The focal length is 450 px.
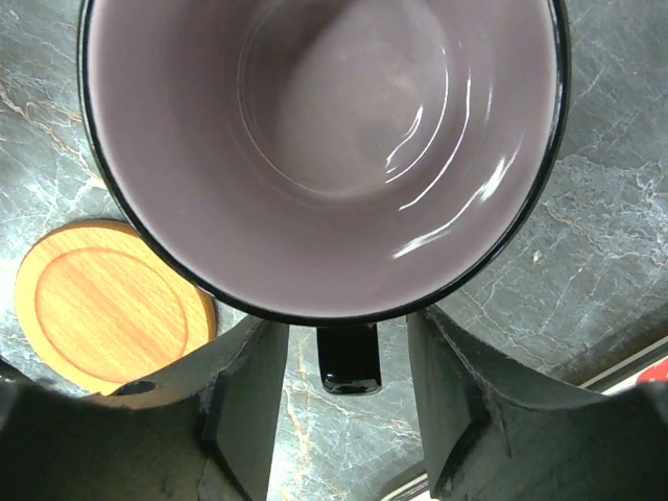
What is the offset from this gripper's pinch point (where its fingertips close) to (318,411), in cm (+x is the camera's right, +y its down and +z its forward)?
(-1.2, 6.4, 7.7)

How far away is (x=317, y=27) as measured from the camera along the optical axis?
5.13 inches

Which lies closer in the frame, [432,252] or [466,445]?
[466,445]

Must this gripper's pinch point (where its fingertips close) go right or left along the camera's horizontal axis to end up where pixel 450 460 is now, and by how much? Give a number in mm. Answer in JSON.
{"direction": "right", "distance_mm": 18}

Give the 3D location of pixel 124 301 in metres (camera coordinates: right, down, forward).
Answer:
(-0.093, 0.023, 0.204)

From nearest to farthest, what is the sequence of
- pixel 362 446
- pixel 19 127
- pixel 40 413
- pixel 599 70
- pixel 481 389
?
pixel 40 413 < pixel 481 389 < pixel 599 70 < pixel 19 127 < pixel 362 446

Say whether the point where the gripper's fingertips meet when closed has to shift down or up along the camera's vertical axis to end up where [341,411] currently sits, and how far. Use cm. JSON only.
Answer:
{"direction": "down", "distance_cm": 6.3}

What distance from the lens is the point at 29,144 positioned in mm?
187

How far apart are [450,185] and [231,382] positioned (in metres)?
0.066

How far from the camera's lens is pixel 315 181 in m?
0.133

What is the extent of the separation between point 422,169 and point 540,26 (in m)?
0.052

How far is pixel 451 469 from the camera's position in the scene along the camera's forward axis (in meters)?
0.086

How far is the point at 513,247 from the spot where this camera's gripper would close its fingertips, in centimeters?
8.3

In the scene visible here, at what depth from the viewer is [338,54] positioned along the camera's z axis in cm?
13.3

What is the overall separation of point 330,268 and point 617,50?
14.0 centimetres

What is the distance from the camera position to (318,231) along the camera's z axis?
0.379 ft

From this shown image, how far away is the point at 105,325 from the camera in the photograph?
20.9cm

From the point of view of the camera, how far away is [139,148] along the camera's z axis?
9.0 centimetres

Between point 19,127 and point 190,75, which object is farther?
point 19,127

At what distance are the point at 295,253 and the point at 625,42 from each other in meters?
0.145

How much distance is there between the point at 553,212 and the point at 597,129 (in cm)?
3.5

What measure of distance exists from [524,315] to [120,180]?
174 millimetres

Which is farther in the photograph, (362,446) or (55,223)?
(362,446)

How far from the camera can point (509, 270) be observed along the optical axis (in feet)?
0.629

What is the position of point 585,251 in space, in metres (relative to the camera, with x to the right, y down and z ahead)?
(0.107, 0.000, 0.186)

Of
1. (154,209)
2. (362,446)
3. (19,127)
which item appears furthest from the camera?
(362,446)

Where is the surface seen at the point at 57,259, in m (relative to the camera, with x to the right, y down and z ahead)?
(-0.119, 0.004, 0.199)
